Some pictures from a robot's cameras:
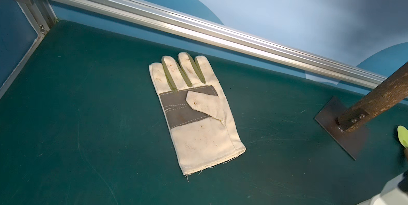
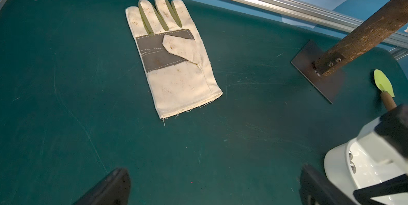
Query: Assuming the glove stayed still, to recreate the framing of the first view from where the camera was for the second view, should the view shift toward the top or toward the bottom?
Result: toward the top
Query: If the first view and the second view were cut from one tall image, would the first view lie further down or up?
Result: up
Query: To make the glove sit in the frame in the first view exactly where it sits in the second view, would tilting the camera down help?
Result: yes
